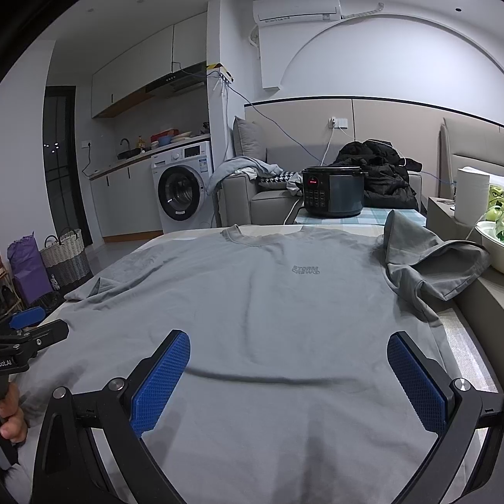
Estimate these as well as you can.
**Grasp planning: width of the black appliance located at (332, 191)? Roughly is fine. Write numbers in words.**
twenty-seven centimetres

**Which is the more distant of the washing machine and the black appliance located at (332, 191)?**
the washing machine

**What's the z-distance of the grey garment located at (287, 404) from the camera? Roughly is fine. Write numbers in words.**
seventeen centimetres

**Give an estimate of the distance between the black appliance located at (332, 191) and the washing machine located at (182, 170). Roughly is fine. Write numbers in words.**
one hundred sixty-seven centimetres

